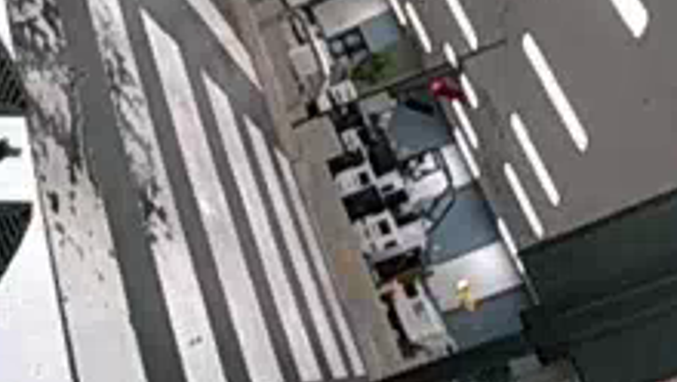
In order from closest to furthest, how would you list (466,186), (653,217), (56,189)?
1. (653,217)
2. (56,189)
3. (466,186)

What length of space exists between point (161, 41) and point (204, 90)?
2.087 ft

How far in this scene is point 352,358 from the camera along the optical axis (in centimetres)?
589.8

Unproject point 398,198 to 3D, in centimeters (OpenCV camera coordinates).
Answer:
(83.6, 10.0, 1014.7)

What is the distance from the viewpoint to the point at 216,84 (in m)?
5.011

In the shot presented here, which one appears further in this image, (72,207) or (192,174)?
(192,174)

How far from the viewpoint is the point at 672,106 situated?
14.603 feet

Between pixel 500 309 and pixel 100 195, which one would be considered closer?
pixel 100 195

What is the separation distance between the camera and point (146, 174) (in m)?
2.855

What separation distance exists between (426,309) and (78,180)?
299.44 inches

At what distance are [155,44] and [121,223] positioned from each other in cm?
171.1

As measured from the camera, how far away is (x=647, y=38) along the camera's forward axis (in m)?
4.326

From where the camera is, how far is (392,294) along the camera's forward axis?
927.3 cm

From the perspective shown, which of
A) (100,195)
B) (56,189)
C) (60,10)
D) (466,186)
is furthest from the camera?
(466,186)

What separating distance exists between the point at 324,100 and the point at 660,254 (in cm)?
696.9

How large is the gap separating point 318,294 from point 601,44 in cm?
286.3

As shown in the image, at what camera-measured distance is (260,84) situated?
7.088 metres

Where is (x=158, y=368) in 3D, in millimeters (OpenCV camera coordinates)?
(-624, 609, 2269)

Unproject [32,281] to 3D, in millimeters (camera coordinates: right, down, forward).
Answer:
(-199, 59, 413)

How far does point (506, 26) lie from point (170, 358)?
219.12 inches

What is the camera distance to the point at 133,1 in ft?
12.119

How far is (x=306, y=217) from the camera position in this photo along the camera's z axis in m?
6.581
